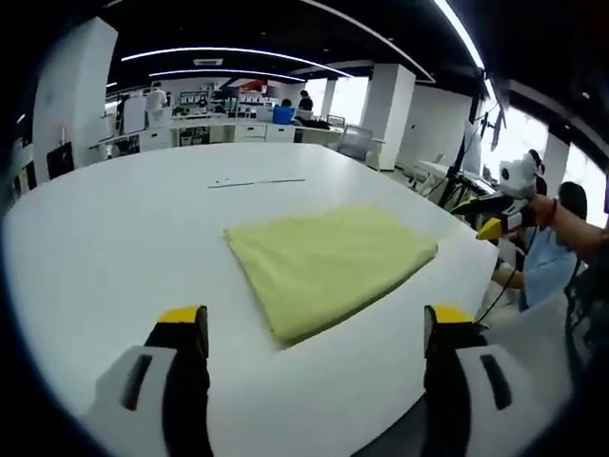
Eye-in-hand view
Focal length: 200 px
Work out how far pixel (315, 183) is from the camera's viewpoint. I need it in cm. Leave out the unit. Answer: 60.7
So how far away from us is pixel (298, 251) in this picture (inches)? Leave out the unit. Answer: 12.5
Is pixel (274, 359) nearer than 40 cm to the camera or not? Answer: yes
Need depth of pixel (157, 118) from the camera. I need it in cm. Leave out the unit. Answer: 142.2
